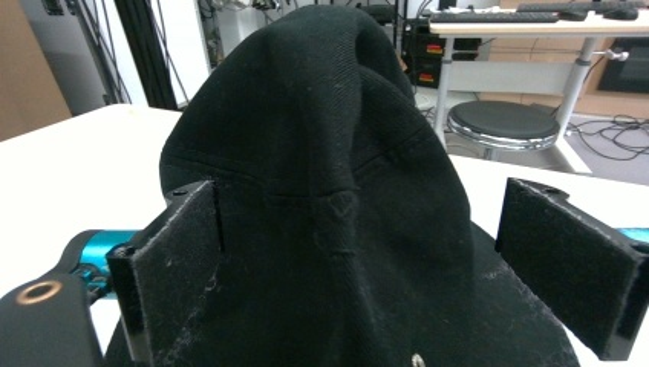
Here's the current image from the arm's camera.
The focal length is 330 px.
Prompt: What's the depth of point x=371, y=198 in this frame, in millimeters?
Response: 126 millimeters

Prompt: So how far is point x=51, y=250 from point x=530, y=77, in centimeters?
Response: 190.8 centimeters

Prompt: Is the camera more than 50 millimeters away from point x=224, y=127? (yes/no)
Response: Yes

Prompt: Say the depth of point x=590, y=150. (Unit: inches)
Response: 67.7 inches

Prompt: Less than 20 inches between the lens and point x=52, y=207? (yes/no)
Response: Yes

